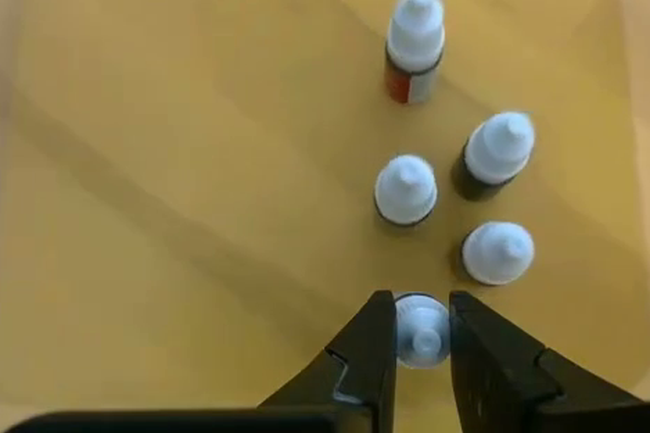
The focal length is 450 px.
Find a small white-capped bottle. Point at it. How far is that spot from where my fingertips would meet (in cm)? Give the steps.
Where the fingertips would meet: pixel (430, 316), depth ≈ 10.9 cm
Small white-capped bottle: pixel (415, 35), depth ≈ 13.0 cm
Forward = object depth - fingertip depth = 13.0 - 10.9 = 2.1 cm
Right of the fingertips ≈ -0.2 cm
Down from the fingertips ≈ -7.7 cm
Distance = sqrt(forward^2 + right^2 + down^2) = sqrt(2.1^2 + (-0.2)^2 + (-7.7)^2) = 8.0 cm
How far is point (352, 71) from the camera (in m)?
0.17
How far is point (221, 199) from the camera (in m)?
0.16
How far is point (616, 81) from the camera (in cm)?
17.1
